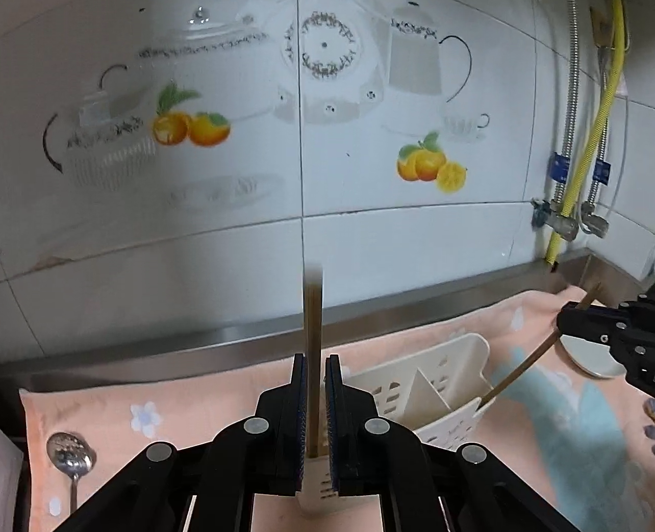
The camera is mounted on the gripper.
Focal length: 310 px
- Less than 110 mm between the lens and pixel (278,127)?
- No
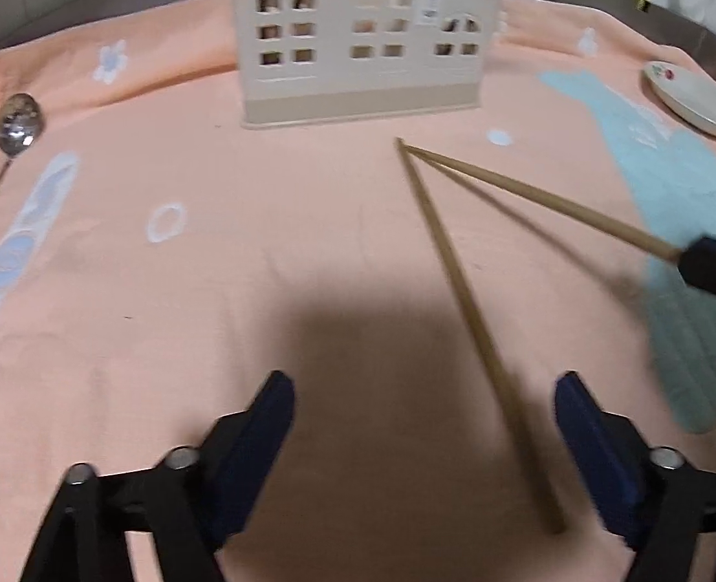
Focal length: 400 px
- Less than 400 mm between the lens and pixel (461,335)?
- Yes
